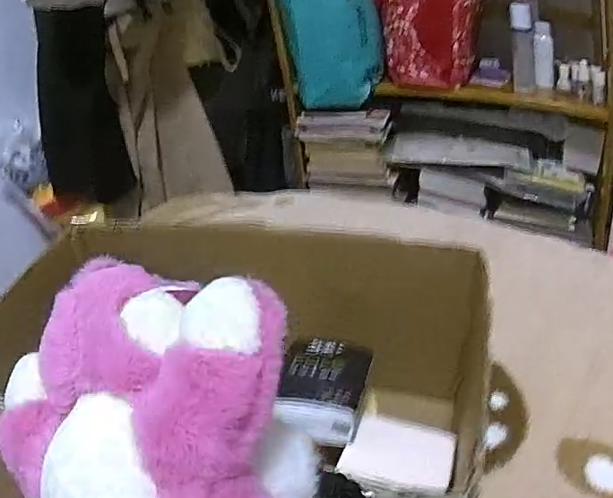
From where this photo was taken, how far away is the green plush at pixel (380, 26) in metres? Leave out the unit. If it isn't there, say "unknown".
unknown
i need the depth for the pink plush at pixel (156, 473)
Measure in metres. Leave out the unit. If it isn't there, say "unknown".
0.087
